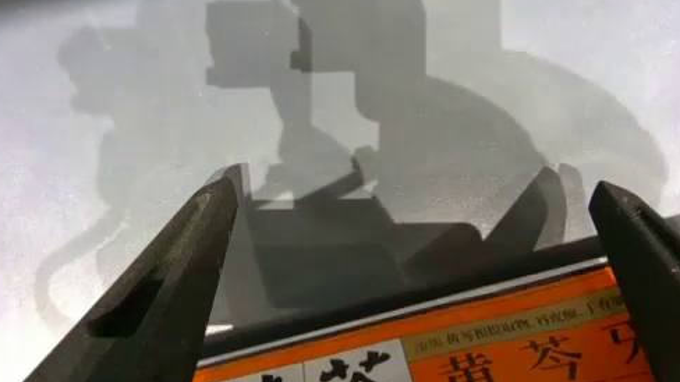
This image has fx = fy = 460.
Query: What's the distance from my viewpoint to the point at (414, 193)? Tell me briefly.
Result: 14.0 cm, roughly.
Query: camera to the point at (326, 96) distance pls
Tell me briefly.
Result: Roughly 14.0 cm.
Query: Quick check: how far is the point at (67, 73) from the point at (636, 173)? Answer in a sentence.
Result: I'd say 17.4 cm.
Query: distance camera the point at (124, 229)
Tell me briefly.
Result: Estimated at 14.1 cm.
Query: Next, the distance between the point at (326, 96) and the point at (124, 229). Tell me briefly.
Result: About 7.2 cm.
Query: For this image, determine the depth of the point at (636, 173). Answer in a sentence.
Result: It's roughly 13.4 cm from the lens.
